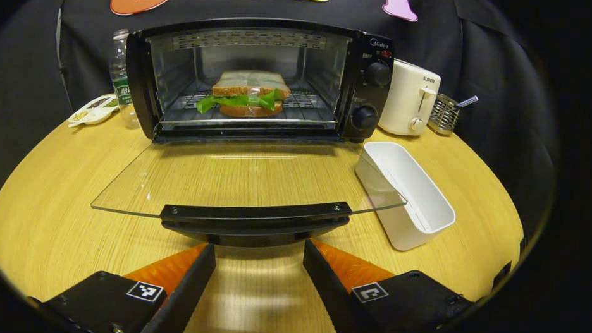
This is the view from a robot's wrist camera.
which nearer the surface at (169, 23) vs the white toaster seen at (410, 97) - the white toaster seen at (410, 97)
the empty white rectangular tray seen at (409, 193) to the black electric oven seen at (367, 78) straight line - 17 cm
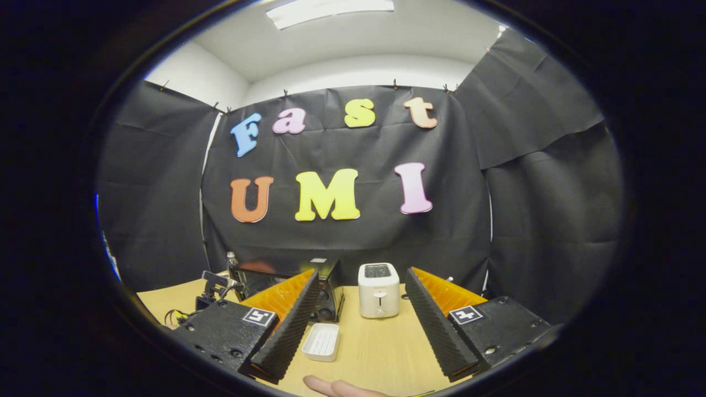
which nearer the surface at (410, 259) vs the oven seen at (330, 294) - the oven seen at (330, 294)
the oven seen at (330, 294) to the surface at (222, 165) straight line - 113 cm
